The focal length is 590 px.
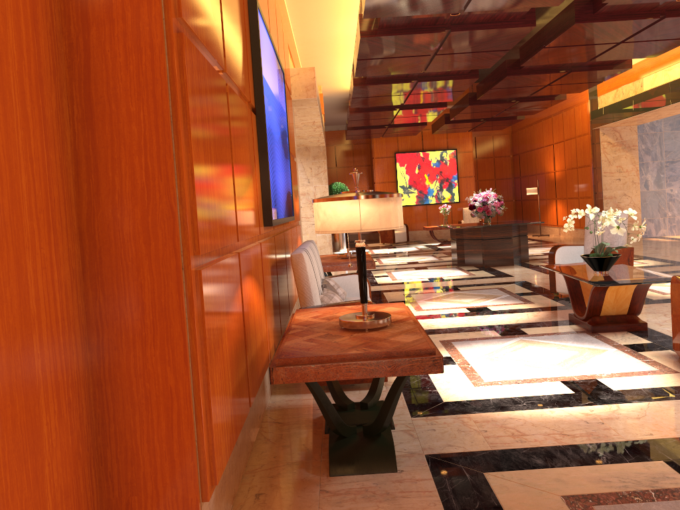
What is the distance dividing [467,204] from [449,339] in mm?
14253

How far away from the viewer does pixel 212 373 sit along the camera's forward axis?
2060 mm

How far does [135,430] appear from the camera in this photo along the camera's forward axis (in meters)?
1.94

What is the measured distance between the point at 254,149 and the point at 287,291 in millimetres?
1886

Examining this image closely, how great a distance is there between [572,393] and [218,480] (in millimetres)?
2388

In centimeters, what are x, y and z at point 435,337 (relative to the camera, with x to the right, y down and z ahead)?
(86, 95, 528)

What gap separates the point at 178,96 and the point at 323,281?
3057 mm

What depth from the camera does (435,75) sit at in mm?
10079

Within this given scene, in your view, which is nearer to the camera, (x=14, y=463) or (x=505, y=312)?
(x=14, y=463)

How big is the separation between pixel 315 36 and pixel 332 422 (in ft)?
27.7

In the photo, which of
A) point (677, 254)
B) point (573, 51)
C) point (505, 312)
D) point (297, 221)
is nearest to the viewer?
point (505, 312)

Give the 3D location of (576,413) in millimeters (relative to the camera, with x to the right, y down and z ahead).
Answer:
(1308, 1005, 3251)

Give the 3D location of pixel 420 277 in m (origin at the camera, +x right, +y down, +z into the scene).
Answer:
(1.31, 0.75, 9.65)

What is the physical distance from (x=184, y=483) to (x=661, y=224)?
1508cm

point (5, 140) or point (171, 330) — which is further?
point (171, 330)

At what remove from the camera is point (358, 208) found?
2758 millimetres

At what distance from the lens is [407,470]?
106 inches

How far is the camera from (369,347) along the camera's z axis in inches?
101

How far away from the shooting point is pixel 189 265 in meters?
1.96

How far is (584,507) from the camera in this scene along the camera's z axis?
7.48 ft

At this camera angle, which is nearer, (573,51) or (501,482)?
(501,482)

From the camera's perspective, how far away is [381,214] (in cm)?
278

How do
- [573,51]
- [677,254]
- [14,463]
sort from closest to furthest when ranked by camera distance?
[14,463]
[573,51]
[677,254]
